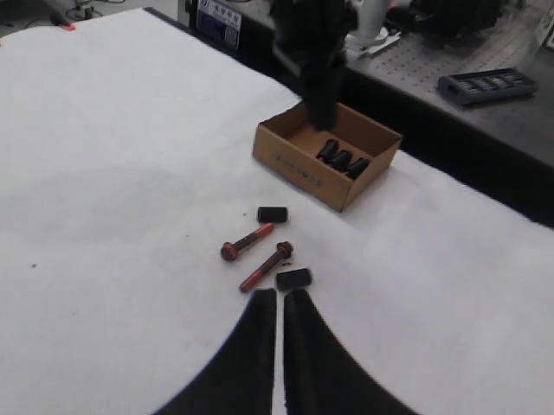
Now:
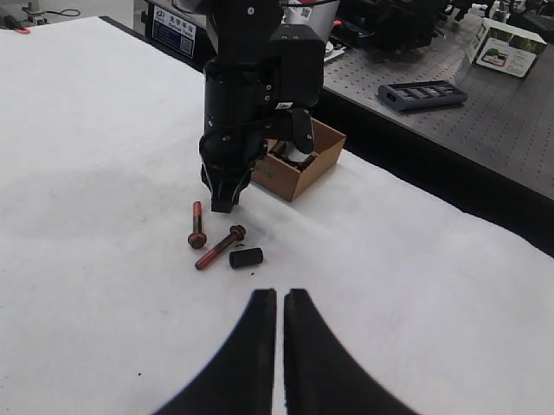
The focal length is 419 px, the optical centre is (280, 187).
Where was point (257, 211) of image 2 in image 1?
[305, 224]
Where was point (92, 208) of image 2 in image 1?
[135, 222]
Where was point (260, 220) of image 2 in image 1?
[307, 234]
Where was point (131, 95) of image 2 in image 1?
[174, 94]
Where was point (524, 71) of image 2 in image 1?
out of view
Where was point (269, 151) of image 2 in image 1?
[317, 156]
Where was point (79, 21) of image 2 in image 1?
[123, 14]
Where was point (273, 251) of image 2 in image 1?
[322, 270]
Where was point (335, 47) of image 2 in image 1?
[390, 33]
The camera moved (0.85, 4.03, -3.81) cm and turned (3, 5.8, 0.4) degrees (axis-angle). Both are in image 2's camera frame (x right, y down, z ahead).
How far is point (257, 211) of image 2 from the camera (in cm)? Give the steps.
In image 1: (305, 224)
Lens distortion: small
Corrected for the turn = (305, 224) rotated by (-3, -5.8, -0.4) degrees = (263, 246)
Parallax in y = 246 - 211 = 35 px
Pixels from centre = 246 - 187 = 59 px
Depth = (focal length * move down - pixels from centre * move ahead) / parallax = (419 * 4.03 - 59 * (-3.81)) / 35 = (1688.57 - (-224.79)) / 35 = 1913.36 / 35 = 54.7 cm
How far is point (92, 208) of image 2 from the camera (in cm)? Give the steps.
In image 1: (135, 222)
Lens distortion: small
Corrected for the turn = (135, 222) rotated by (-3, -5.8, -0.4) degrees = (85, 247)
Parallax in y = 247 - 208 = 39 px
Pixels from centre = 247 - 187 = 60 px
Depth = (focal length * move down - pixels from centre * move ahead) / parallax = (419 * 4.03 - 60 * (-3.81)) / 39 = (1688.57 - (-228.6)) / 39 = 1917.17 / 39 = 49.2 cm
